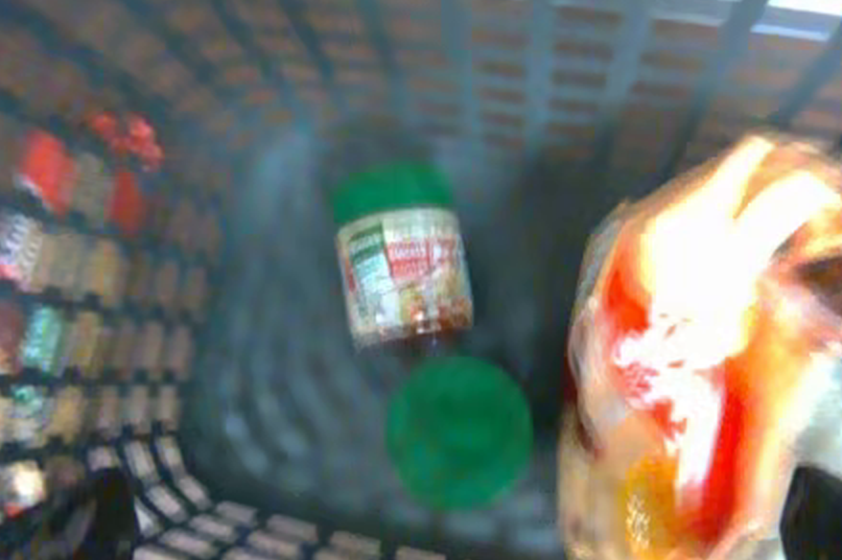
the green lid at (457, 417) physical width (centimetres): 6.5
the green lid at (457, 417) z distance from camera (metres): 0.282
